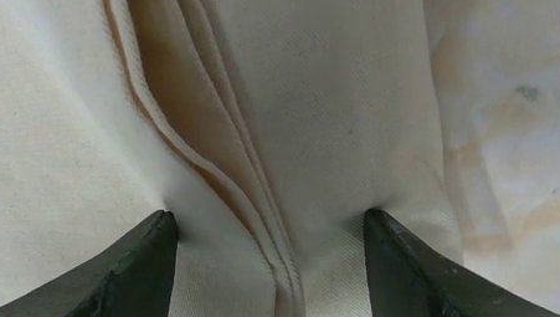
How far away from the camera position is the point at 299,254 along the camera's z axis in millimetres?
158

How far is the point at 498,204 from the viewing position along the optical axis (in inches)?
6.52

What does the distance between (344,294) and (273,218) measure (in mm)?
37

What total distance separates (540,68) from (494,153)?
0.03 m

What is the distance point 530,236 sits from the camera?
166 millimetres

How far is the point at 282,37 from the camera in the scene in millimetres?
135

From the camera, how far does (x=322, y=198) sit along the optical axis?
0.494ft

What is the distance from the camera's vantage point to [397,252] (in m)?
0.11

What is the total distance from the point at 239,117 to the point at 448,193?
0.07 m

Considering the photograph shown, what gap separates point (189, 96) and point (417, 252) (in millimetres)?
69

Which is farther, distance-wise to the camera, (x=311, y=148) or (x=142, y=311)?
(x=311, y=148)

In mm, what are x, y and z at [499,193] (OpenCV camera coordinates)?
(66, 10, 163)

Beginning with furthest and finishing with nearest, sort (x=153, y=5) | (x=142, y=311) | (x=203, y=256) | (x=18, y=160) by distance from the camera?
(x=18, y=160) → (x=203, y=256) → (x=153, y=5) → (x=142, y=311)

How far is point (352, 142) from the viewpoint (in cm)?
14.4

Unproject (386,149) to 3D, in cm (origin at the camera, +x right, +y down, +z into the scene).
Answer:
(2.9, -0.2, 14.6)

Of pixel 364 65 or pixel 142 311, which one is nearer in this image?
pixel 142 311

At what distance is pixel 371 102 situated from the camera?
14.1cm

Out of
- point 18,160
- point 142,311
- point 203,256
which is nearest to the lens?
point 142,311

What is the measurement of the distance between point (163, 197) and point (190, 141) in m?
0.02

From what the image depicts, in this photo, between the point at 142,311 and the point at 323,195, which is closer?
the point at 142,311

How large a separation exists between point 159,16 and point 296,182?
57mm

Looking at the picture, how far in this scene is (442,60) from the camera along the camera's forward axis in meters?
0.15

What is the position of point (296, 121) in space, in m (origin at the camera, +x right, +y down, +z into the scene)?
(0.004, -0.010, 0.142)
